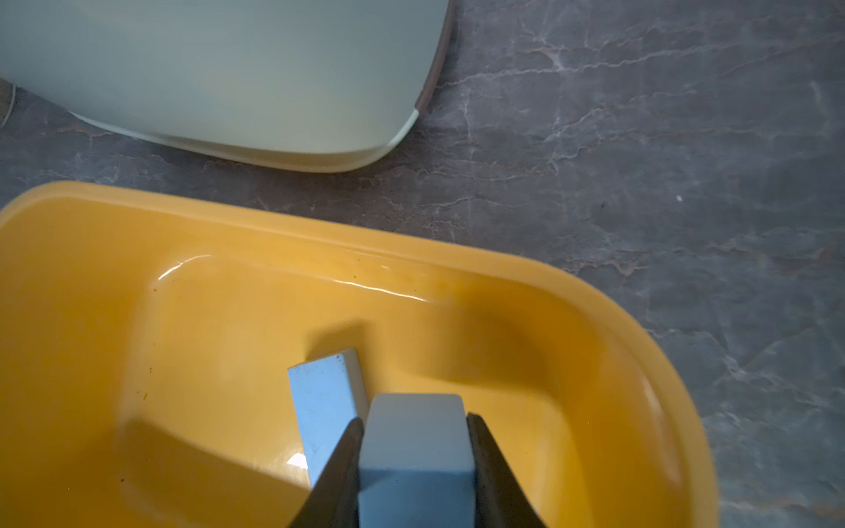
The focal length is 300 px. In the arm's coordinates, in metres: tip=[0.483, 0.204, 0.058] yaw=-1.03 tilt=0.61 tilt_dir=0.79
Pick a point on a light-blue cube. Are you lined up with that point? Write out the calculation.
Light-blue cube: at (413, 458)
Spot straight below the gripper: (415, 431)
Offset right in the picture ≈ 0.003 m
Offset up in the picture ≈ 0.002 m
Picture right, in the arm's axes = (cos(yaw), sin(yaw)) = (cos(-1.03), sin(-1.03)) = (0.515, -0.857)
Picture up, in the arm's axes = (-sin(yaw), cos(yaw)) = (0.857, 0.515)
Move = offset right · picture right + offset up · picture up = 0.003 · (0.515, -0.857) + 0.002 · (0.857, 0.515) = (0.003, -0.002) m
Target = tip + move = (0.483, 0.204) + (0.003, -0.002) = (0.486, 0.202) m
Distance to move = √(0.003² + (-0.002)²) = 0.004 m
Lined up (within 0.02 m)? 0.004 < 0.02, so yes
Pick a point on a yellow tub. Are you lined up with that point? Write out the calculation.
Yellow tub: at (319, 233)
Spot straight below the gripper: (415, 431)
Offset right in the picture ≈ -0.023 m
Offset up in the picture ≈ 0.056 m
Picture right, in the arm's axes = (cos(yaw), sin(yaw)) = (cos(-1.03), sin(-1.03)) = (0.515, -0.857)
Picture up, in the arm's axes = (-sin(yaw), cos(yaw)) = (0.857, 0.515)
Move = offset right · picture right + offset up · picture up = -0.023 · (0.515, -0.857) + 0.056 · (0.857, 0.515) = (0.036, 0.049) m
Target = tip + move = (0.483, 0.204) + (0.036, 0.049) = (0.519, 0.253) m
Distance to move = √(0.036² + 0.049²) = 0.061 m
Lined up (within 0.02 m)? 0.061 ≥ 0.02, so no
